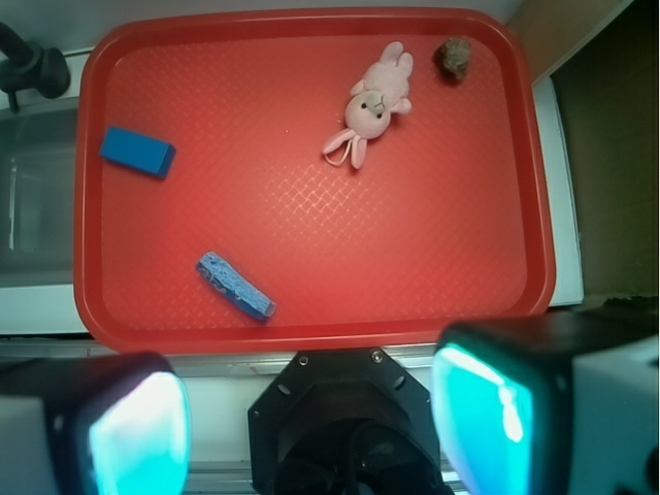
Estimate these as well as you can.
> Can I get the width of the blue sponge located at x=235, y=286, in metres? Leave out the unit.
0.020
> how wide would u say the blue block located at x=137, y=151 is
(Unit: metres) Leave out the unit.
0.030
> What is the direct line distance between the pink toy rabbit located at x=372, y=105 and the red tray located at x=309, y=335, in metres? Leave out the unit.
0.190
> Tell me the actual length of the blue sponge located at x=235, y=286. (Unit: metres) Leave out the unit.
0.070
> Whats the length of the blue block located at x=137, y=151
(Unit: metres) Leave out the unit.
0.062
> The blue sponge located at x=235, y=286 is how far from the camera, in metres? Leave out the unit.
0.262
